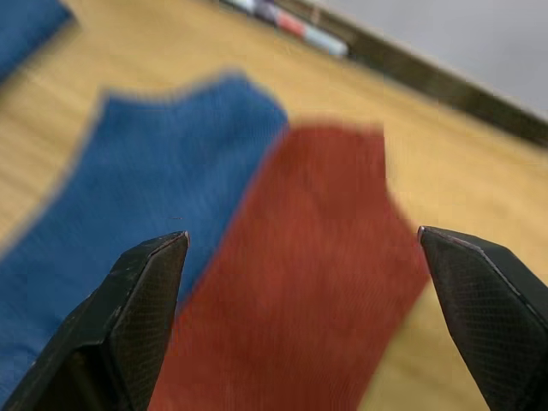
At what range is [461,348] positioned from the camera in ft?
0.265

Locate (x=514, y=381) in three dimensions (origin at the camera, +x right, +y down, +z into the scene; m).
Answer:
(0.046, 0.034, 0.064)

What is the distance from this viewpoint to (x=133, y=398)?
6.5 cm

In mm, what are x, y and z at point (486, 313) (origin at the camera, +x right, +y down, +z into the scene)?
(46, 24, 72)

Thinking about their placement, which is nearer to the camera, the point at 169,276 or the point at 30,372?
the point at 30,372

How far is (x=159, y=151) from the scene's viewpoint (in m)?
0.208

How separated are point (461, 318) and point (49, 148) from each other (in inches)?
9.21

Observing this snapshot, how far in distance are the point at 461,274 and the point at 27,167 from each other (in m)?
0.233

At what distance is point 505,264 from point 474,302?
0.012m

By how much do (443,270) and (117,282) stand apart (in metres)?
0.082

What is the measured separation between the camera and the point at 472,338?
0.077 m

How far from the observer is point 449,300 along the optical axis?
3.45 inches

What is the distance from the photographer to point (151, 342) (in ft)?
0.241

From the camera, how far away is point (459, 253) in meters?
0.083

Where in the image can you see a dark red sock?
[318,282]

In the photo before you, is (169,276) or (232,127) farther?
(232,127)

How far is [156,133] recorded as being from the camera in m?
0.214

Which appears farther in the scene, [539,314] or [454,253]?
[454,253]
